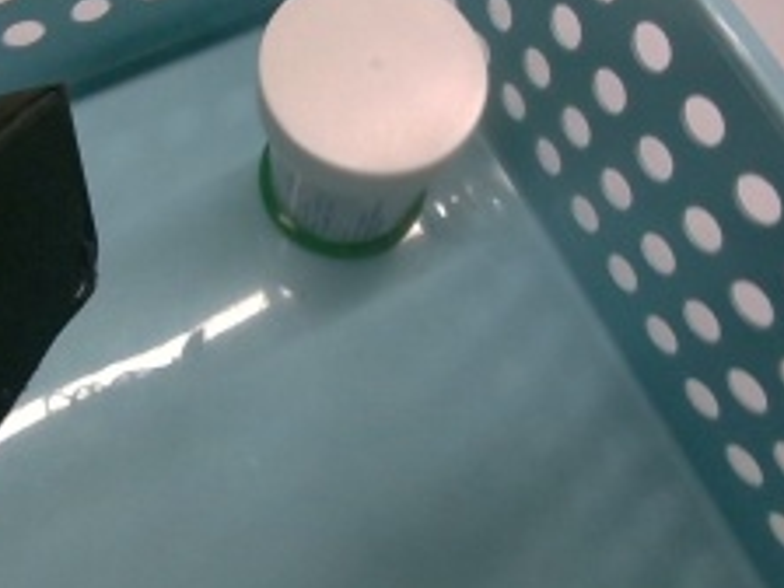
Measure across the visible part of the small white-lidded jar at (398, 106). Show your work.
Physical size ≈ 3.8 cm
Edge pixels: (260, 106), (484, 106)
Apparent size = 484 - 260 = 224 px
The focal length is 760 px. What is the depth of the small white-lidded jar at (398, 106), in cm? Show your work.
Depth = focal length · physical size / apparent size = 760 · 3.8 / 224 = 12.9 cm
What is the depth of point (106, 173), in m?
0.18
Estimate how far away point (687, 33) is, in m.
0.12
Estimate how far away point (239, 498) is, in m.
0.16
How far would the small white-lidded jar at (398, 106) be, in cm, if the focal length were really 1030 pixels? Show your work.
Depth = focal length · physical size / apparent size = 1030 · 3.8 / 224 = 17.5 cm
